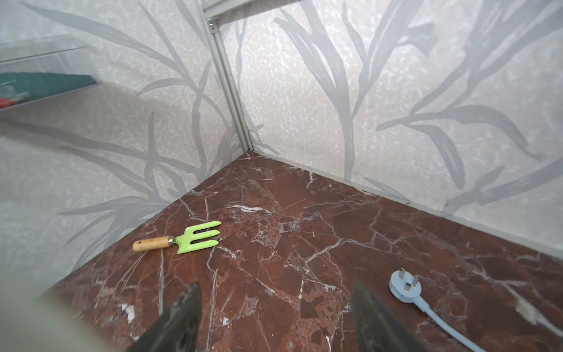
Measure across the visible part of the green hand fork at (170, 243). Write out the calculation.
Real span ≈ 18.5 cm
Endpoints: (136, 251), (219, 232)
Span in pixels = √((219 - 136)² + (251 - 232)²) = 85 px
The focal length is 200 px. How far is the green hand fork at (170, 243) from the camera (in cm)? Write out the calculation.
Depth = focal length · real span / span in pixels = 200 · 18.5 / 85 = 43.5 cm
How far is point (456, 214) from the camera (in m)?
0.37
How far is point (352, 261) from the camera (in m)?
0.33
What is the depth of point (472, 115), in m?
0.29
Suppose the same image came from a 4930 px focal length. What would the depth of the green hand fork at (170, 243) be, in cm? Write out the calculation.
Depth = focal length · real span / span in pixels = 4930 · 18.5 / 85 = 1073.0 cm
